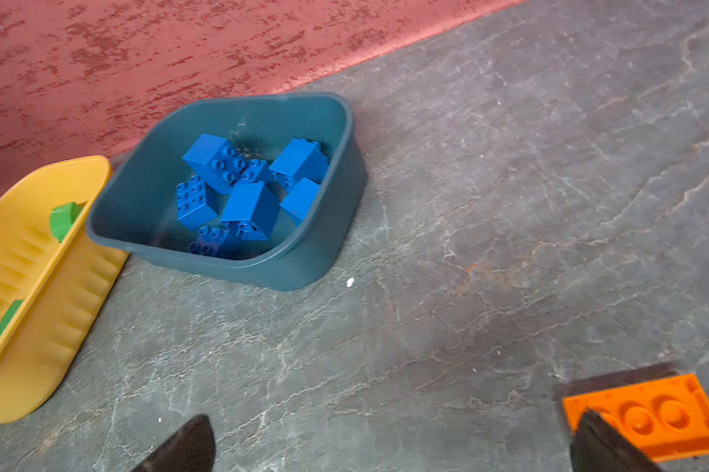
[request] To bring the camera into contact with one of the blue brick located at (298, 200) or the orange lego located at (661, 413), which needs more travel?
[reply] the blue brick
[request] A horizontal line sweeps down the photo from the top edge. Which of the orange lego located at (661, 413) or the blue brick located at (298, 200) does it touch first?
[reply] the blue brick
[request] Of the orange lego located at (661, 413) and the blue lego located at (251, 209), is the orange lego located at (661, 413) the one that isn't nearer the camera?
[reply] no
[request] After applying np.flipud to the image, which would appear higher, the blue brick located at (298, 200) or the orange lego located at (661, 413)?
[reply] the orange lego
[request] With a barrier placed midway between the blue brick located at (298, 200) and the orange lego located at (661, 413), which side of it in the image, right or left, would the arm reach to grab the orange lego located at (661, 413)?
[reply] right
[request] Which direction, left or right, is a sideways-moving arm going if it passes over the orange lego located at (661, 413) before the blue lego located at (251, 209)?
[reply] left
